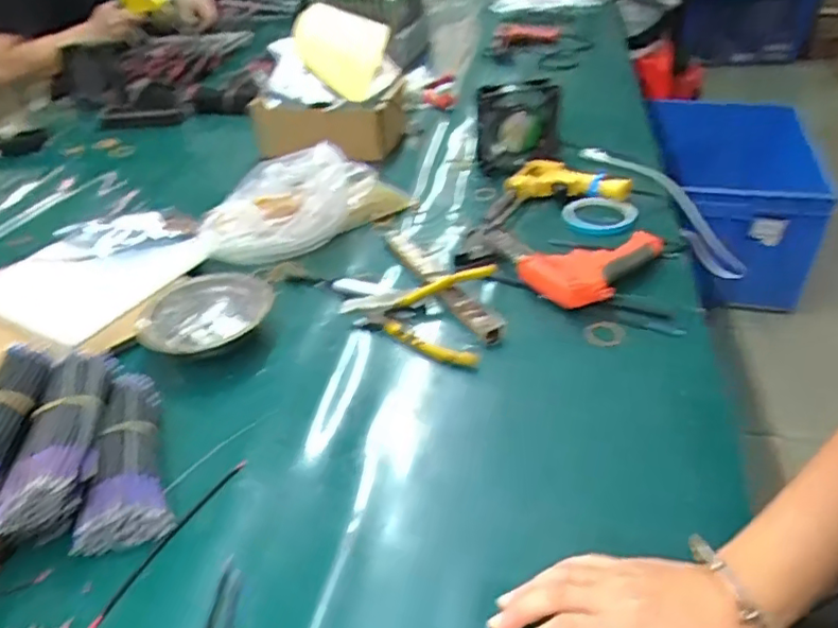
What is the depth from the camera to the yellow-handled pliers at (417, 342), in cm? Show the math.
Edge pixels: (341, 308), (496, 266)
Physical size across the line of sight: about 16.9 cm
Size in pixels = sqrt((496 - 341)^2 + (308 - 266)^2) = 161 px
Focal length: about 630 px
Distance = focal length * physical size / size in pixels = 630 * 16.9 / 161 = 66.1 cm
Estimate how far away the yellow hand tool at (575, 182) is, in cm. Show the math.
Edge pixels: (505, 180), (631, 180)
Physical size across the line of sight: about 17.6 cm
Size in pixels = 631 - 505 = 126 px
Distance = focal length * physical size / size in pixels = 630 * 17.6 / 126 = 88.0 cm
